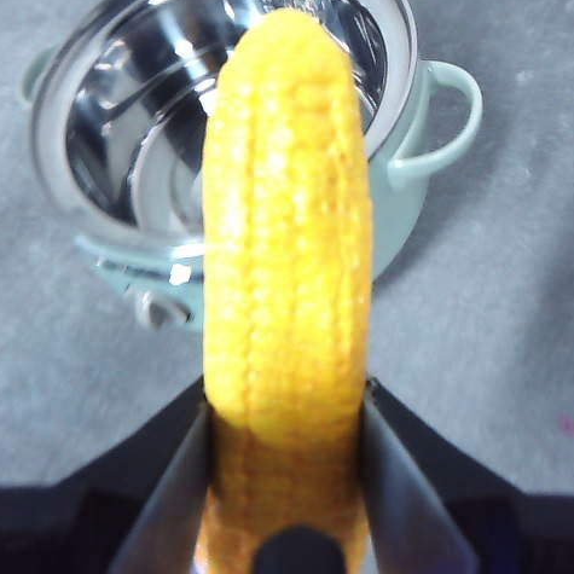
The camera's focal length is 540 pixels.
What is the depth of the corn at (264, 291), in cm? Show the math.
Real size ≈ 3.3 cm
Edge pixels: (205, 291), (370, 293)
Size in the image = √((370 - 205)² + (293 - 291)²) = 165 px
Distance = focal length × real size / size in the image = 540 × 3.3 / 165 = 10.8 cm
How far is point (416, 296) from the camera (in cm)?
37.3
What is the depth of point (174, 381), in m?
0.391
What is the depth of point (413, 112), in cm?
28.3
